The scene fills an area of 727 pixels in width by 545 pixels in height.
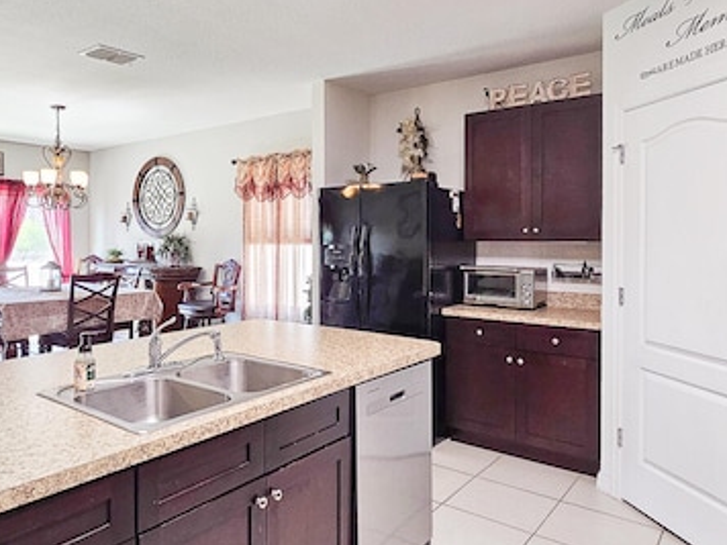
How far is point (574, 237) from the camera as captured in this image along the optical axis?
12.8 feet

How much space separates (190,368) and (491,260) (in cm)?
302

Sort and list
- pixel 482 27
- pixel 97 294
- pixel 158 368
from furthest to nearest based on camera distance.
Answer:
1. pixel 97 294
2. pixel 482 27
3. pixel 158 368

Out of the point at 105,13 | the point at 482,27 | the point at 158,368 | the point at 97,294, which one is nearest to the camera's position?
the point at 158,368

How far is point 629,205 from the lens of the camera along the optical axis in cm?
329

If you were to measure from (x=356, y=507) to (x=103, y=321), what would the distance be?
3.36 metres

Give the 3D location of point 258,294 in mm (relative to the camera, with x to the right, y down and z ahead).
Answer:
(-1161, 251, 6152)

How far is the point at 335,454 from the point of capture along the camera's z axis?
2.00 meters

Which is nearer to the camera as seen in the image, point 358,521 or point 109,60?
point 358,521

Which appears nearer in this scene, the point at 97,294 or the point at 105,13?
the point at 105,13

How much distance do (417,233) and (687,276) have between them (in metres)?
1.55

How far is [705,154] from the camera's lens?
2.84m

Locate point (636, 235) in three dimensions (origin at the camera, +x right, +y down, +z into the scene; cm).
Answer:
(133, -17, 325)

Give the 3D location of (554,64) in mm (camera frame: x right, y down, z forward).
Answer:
(1247, -1410, 4370)

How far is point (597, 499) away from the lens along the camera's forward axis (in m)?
3.34

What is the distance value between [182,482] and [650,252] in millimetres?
2602

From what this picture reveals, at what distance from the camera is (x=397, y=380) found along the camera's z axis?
233cm

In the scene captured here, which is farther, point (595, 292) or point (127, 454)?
point (595, 292)

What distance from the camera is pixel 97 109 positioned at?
17.3 ft

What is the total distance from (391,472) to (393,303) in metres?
1.90

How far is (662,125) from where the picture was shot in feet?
10.1

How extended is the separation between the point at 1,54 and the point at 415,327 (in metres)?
3.31

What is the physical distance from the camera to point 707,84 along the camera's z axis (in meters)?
2.83
